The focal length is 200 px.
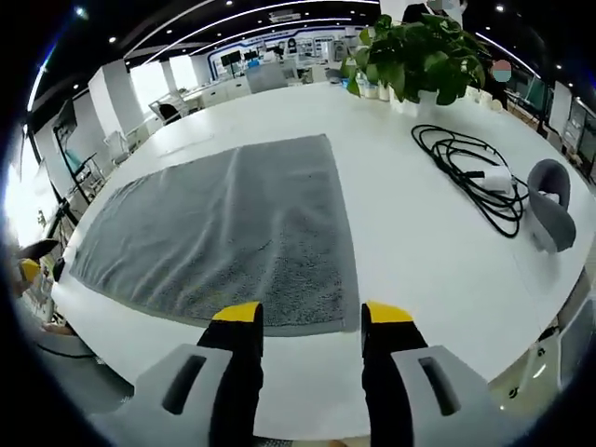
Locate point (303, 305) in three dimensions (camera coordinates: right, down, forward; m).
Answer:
(-0.004, 0.076, 0.157)

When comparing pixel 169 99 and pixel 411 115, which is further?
pixel 169 99

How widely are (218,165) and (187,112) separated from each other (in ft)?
9.249

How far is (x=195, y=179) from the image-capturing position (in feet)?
1.080

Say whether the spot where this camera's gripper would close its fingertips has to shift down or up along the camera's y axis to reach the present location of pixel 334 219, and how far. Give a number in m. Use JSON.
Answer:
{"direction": "up", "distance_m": 0.053}

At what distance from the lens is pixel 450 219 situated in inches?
7.69

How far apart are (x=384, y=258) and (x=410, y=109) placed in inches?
17.27

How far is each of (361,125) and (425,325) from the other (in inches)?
15.85

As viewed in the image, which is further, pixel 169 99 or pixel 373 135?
pixel 169 99

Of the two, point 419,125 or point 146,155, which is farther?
point 146,155

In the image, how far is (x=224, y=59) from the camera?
3860 mm

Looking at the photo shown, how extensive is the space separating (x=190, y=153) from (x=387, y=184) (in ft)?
1.566

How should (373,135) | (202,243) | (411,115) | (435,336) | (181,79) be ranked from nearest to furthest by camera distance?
1. (435,336)
2. (202,243)
3. (373,135)
4. (411,115)
5. (181,79)

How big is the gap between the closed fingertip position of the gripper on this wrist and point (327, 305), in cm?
3.4

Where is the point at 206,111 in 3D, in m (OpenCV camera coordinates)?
(-0.550, -0.576, 0.847)

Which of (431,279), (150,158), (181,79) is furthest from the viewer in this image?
(181,79)

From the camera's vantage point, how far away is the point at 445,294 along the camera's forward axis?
14.0 cm

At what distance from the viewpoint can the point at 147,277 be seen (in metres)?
0.186

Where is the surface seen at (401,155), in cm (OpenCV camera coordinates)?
(16.0, -10.7, 29.6)

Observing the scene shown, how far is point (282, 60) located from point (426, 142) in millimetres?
2517

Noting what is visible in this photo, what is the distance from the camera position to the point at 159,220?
262 millimetres

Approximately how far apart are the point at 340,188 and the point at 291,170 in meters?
0.086

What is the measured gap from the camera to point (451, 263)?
15.9cm

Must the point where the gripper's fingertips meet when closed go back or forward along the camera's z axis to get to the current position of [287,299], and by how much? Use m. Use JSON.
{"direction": "forward", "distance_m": 0.035}

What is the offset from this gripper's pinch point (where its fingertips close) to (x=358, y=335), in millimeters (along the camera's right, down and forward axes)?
(29, 39, 6)

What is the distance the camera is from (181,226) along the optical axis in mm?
244

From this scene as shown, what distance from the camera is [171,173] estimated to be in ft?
1.223
